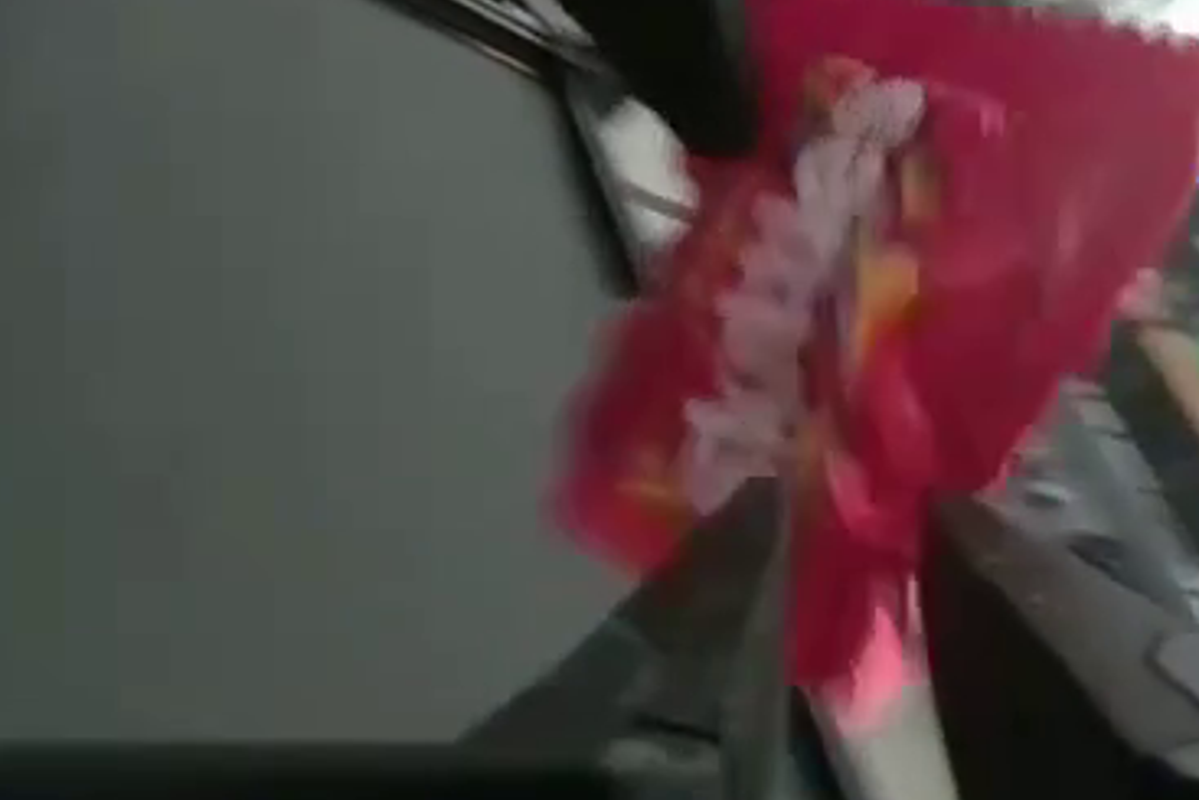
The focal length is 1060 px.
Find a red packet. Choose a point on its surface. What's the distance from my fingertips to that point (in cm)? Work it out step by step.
Where the fingertips would meet: at (858, 519), depth ≈ 10.9 cm
Red packet: at (857, 334), depth ≈ 11.4 cm
Forward = object depth − fingertip depth = 11.4 − 10.9 = 0.5 cm
Right of the fingertips ≈ 0.0 cm
Down from the fingertips ≈ -1.9 cm
Straight-line distance = √(forward² + right² + down²) = √(0.5² + 0.0² + (-1.9)²) = 2.0 cm
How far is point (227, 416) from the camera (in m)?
0.364
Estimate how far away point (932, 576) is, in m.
0.092
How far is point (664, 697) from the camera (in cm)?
6.3
